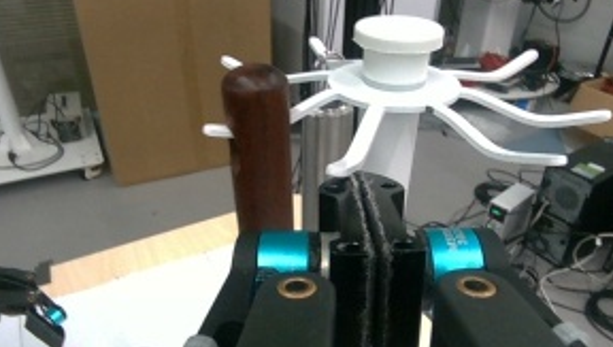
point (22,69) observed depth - 2.25m
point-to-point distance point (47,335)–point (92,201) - 1.67m
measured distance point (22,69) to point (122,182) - 0.82m
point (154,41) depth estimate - 1.80m
